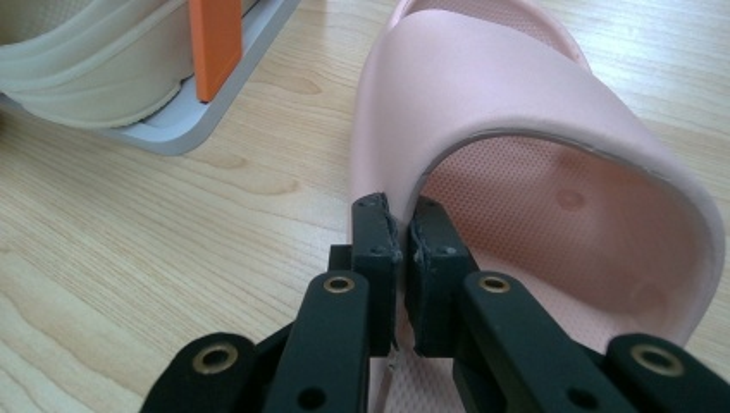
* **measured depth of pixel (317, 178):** 18.7 centimetres
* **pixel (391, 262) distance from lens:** 7.5 centimetres
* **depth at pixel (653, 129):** 17.8 centimetres
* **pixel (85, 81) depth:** 17.2 centimetres
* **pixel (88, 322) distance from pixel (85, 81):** 11.1 centimetres
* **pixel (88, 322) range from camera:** 16.8 centimetres
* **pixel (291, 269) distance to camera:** 16.7 centimetres
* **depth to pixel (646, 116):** 18.2 centimetres
